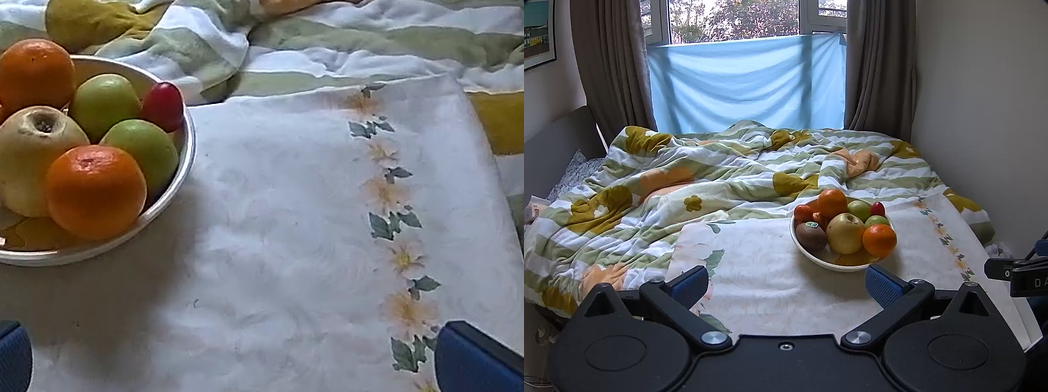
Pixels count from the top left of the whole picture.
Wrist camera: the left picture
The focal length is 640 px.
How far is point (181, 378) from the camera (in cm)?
33.6
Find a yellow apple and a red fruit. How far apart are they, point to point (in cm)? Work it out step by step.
Yellow apple: at (32, 158), depth ≈ 37.0 cm
Red fruit: at (164, 105), depth ≈ 42.3 cm
Offset across the image ≈ 8.3 cm
Depth offset = 42.3 - 37.0 = 5.3 cm
Straight-line distance = √(offset across the image² + depth offset²) = √(8.3² + 5.3²) = 9.8 cm
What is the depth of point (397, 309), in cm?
37.1
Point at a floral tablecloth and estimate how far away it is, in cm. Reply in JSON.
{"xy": [289, 267], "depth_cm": 39.1}
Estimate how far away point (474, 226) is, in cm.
40.9
